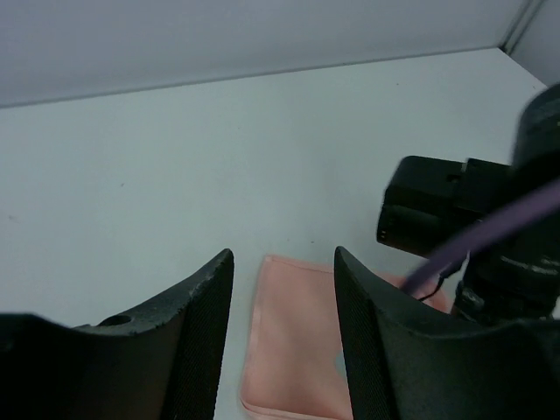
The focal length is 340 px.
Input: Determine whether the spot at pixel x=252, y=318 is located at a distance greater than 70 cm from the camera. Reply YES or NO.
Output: NO
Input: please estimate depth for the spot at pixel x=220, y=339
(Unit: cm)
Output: ~11.6 cm
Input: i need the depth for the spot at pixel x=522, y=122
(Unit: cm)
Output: ~18.1 cm
